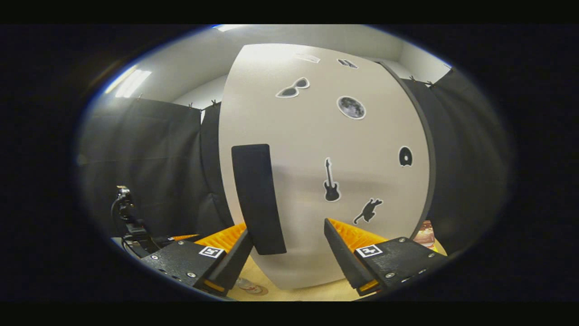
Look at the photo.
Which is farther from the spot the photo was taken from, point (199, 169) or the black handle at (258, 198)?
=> Point (199, 169), it's more distant.
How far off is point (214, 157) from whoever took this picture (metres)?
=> Point (214, 157) sits about 0.654 metres away.
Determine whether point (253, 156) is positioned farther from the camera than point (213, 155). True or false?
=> False
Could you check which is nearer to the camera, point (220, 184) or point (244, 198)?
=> Closer: point (244, 198)
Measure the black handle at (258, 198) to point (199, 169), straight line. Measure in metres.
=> Looks like 0.607 metres.
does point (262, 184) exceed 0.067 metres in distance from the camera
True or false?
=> True
